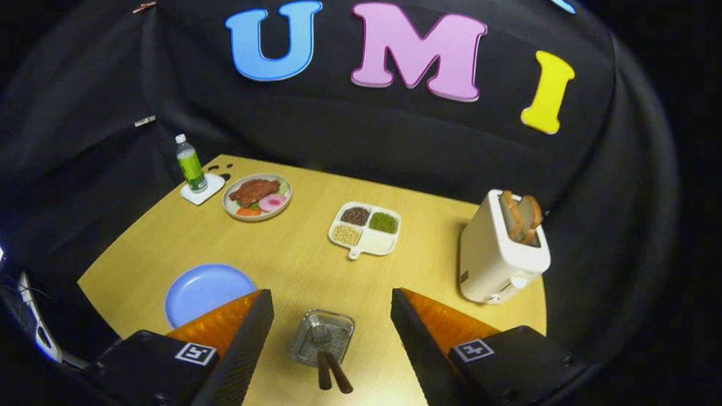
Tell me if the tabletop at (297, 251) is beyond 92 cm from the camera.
Nope
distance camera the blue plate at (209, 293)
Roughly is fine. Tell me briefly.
Depth: 38 cm.
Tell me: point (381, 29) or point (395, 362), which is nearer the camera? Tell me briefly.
I'd say point (395, 362).
